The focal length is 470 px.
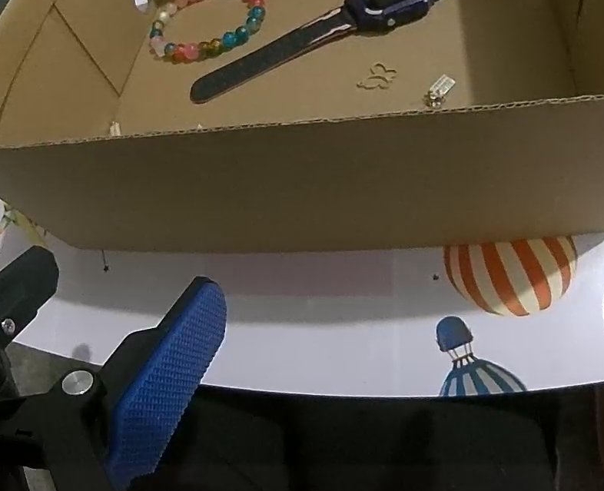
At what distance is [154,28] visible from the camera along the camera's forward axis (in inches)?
12.23

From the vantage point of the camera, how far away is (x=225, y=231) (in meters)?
0.200

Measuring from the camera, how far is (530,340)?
17.9cm

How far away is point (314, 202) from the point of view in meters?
0.162

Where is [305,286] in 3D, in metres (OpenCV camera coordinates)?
(0.001, 0.019, 0.217)

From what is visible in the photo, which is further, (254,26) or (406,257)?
(254,26)

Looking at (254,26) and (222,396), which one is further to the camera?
(254,26)

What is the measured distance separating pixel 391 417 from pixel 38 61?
0.248m

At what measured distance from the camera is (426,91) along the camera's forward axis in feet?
0.765

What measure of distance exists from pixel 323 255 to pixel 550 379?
115 millimetres

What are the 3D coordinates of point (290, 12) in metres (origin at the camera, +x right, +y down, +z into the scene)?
(-0.012, -0.149, 0.281)

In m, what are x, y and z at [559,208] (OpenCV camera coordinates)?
(0.095, -0.011, 0.157)

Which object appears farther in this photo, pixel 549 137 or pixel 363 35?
pixel 363 35

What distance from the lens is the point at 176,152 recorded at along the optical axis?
0.136 metres

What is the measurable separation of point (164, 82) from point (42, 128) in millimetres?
94

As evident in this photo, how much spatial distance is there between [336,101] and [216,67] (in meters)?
0.089

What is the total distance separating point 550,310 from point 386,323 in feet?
0.232

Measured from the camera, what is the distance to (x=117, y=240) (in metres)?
0.234

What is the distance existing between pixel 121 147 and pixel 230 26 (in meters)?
0.194

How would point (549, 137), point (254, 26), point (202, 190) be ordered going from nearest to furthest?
point (549, 137) → point (202, 190) → point (254, 26)

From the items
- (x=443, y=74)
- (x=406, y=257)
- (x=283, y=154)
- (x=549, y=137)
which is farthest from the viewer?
(x=443, y=74)

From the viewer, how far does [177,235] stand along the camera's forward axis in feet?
0.700

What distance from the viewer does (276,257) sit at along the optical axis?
227 mm
